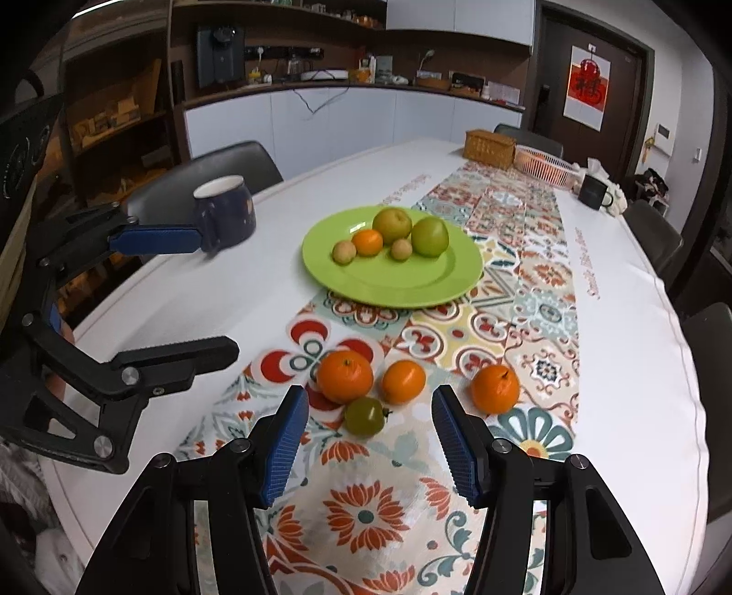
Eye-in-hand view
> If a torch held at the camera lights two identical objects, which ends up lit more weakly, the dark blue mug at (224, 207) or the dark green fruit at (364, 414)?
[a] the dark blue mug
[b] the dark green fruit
a
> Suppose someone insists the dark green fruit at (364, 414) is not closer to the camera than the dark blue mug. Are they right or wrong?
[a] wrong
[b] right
a
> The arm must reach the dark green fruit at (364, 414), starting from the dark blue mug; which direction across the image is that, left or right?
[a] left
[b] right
b
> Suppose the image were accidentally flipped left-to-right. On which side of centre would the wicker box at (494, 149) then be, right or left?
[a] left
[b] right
a
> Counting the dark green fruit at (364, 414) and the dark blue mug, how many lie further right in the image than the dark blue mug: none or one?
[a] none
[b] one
b
